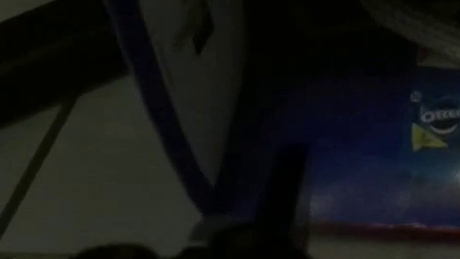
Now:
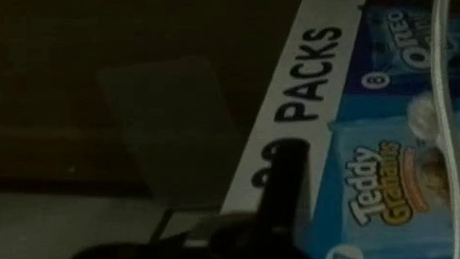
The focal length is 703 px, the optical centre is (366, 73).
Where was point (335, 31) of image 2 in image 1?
out of view
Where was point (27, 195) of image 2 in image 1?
out of view
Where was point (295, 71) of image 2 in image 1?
out of view
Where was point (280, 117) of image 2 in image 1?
out of view
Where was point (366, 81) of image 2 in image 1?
out of view
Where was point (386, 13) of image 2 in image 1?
out of view
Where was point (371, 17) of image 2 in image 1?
out of view
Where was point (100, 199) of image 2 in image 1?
out of view
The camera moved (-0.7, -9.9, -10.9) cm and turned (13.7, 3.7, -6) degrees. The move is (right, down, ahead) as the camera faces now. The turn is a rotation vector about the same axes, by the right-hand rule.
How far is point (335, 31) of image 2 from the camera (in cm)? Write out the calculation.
In image 1: out of view, so can't triangulate
Depth ≈ 39.6 cm
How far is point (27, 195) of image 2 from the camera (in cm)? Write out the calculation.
In image 1: out of view, so can't triangulate
Depth ≈ 59.6 cm
